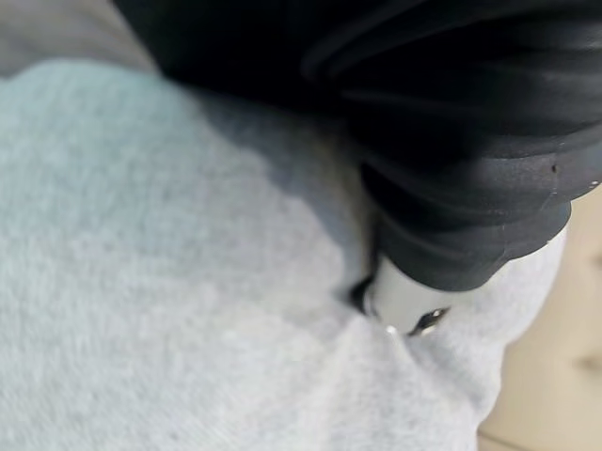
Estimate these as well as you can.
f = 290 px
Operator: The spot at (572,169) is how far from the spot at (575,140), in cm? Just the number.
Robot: 0.8
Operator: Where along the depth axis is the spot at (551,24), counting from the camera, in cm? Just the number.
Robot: 4.9
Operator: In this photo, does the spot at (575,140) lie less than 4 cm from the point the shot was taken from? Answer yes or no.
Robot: no
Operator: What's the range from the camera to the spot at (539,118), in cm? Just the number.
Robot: 6.1
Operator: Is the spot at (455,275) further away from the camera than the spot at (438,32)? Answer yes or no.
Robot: yes
